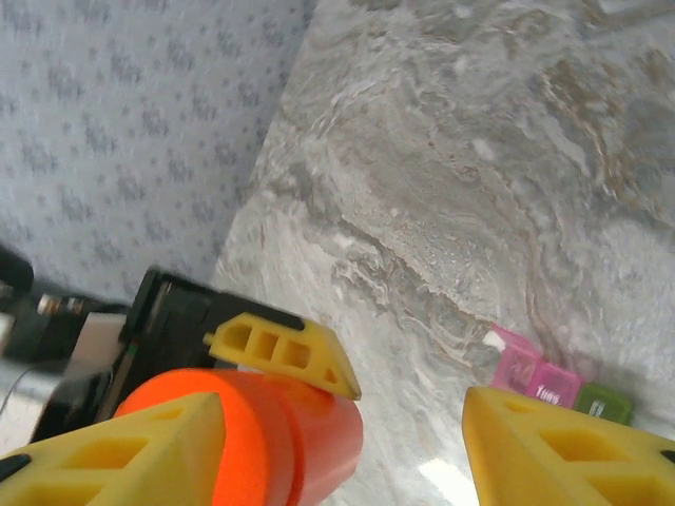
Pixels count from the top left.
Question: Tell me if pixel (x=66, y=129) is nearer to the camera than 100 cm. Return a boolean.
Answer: True

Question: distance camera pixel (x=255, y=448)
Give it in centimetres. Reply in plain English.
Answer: From where the picture was taken, pixel (x=255, y=448) is about 10.2 cm away.

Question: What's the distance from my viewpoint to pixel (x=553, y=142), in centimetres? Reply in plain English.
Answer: Pixel (x=553, y=142) lies at roughly 34.5 cm from the camera.

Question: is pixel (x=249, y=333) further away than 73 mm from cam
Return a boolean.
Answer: True

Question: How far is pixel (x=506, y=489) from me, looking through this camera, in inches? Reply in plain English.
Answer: The distance between the lens and pixel (x=506, y=489) is 2.8 in.

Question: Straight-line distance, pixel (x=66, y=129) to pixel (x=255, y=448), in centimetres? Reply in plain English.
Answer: The distance from pixel (x=66, y=129) to pixel (x=255, y=448) is 67.9 cm.

